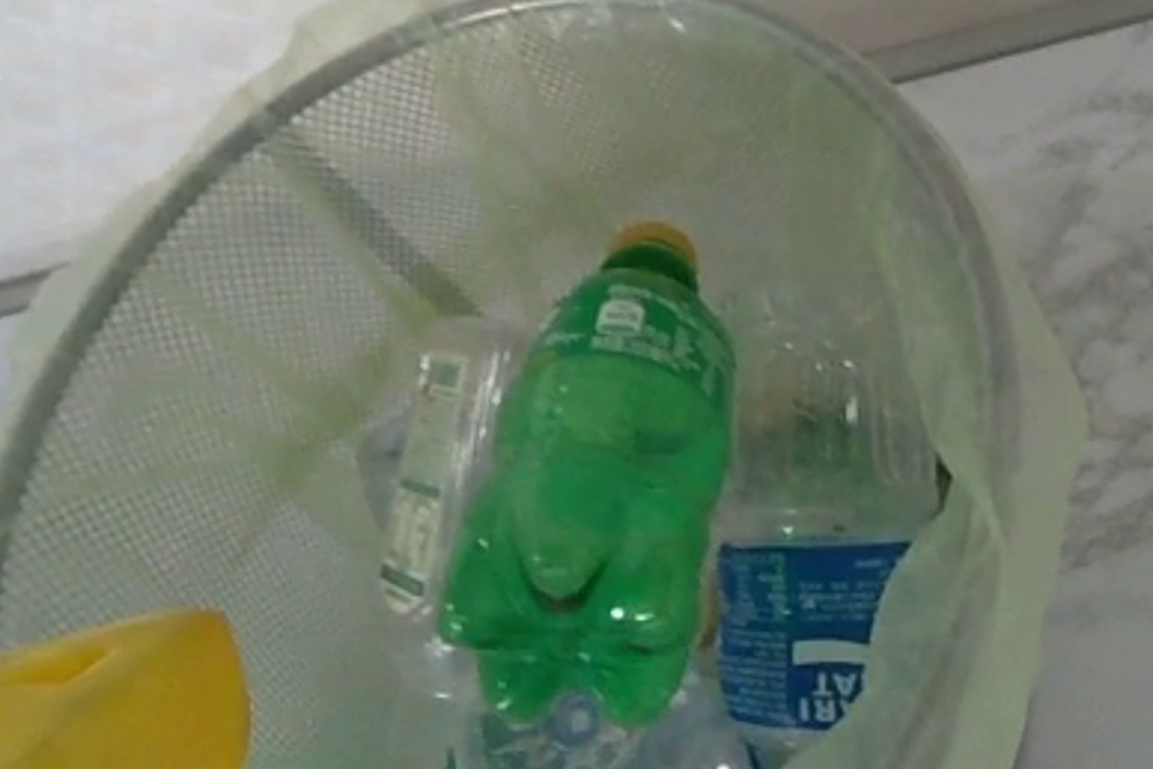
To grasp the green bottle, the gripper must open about 2 in.
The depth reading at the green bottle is 10 in.
